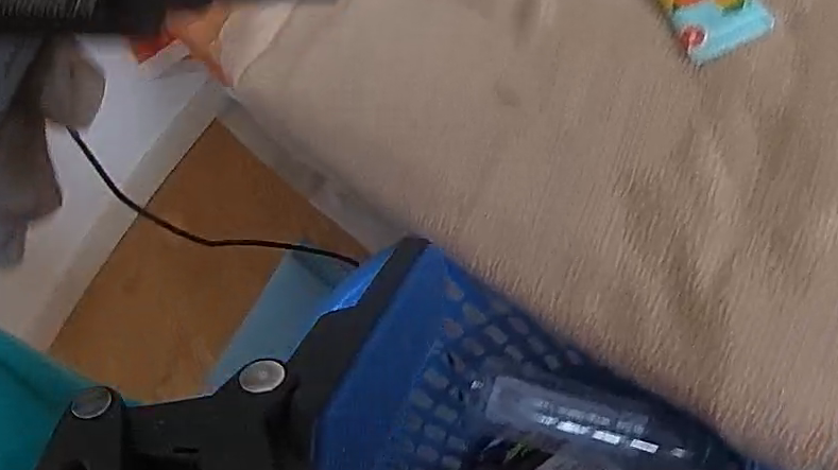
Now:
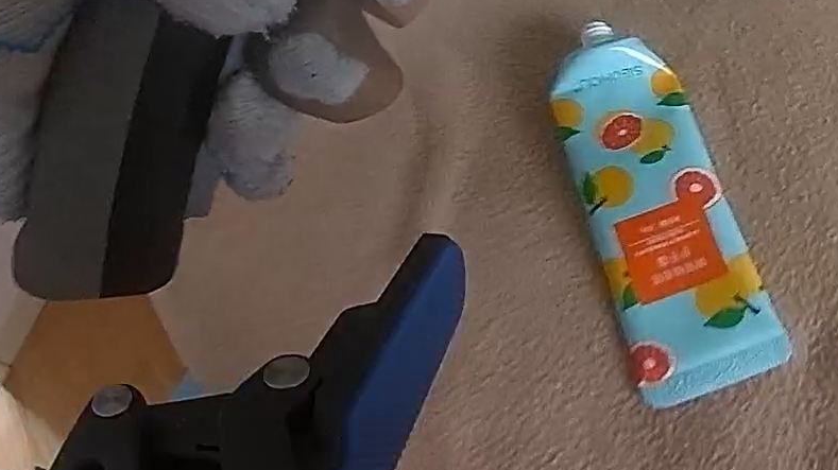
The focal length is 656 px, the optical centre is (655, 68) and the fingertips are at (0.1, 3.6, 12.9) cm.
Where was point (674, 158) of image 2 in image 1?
out of view
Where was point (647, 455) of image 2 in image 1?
[697, 93]
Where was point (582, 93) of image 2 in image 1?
out of view
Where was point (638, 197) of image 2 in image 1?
out of view
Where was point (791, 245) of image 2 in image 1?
out of view
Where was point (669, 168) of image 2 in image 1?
out of view
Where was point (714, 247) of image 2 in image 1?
out of view
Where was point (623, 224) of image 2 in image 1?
out of view
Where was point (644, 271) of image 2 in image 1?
out of view
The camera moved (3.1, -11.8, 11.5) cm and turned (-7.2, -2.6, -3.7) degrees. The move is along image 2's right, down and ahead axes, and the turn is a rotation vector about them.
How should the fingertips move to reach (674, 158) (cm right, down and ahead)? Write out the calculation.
In image 1: out of view, so can't triangulate
Depth by eye: about 17.2 cm
Right of the camera = (x - centre x) * depth / focal length = (674 - 655) * 17.2 / 656 = 0.5 cm
Down from the camera = (y - centre y) * depth / focal length = (158 - 68) * 17.2 / 656 = 2.4 cm
From the fingertips = (right, down, depth) - fingertips = (0.5, 2.4, 17.2) - (0.1, 3.6, 12.9) = (0.4, -1.2, 4.3) cm
Between the fingers? no
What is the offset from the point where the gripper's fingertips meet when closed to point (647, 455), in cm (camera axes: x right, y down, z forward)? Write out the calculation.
In image 1: (697, 93)
Lens distortion: too large to triangulate
Depth by eye: about 14.0 cm
Right of the camera: about -0.2 cm
Down from the camera: about 9.5 cm
From the fingertips = (right, down, depth) - fingertips = (-0.2, 9.5, 14.0) - (0.1, 3.6, 12.9) = (-0.3, 5.9, 1.1) cm
Between the fingers? no
